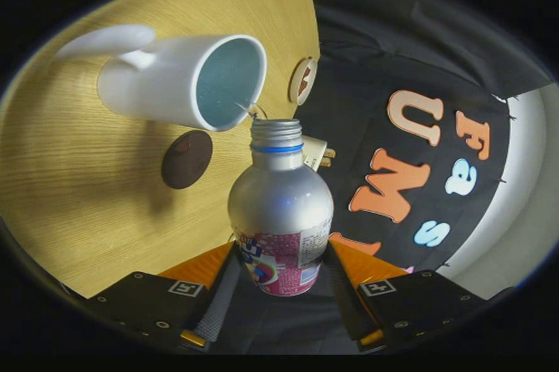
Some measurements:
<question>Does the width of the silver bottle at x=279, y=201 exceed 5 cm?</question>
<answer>yes</answer>
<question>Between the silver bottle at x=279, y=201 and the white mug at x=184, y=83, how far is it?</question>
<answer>8.7 cm</answer>
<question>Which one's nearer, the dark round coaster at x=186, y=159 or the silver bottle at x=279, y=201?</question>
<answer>the silver bottle</answer>
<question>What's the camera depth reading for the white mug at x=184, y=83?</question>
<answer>8.7 cm</answer>
